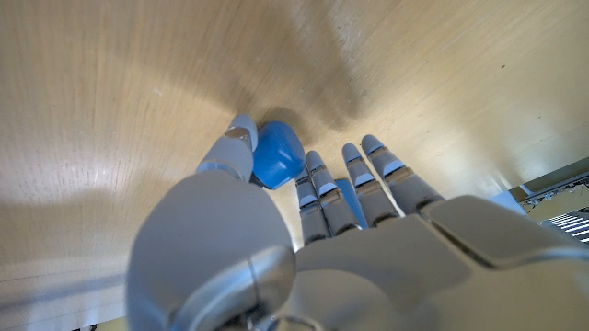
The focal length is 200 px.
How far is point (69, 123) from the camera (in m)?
0.117
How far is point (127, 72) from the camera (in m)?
0.103
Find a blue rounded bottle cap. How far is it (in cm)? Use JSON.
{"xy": [279, 153], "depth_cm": 13.5}
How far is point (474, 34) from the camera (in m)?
0.145
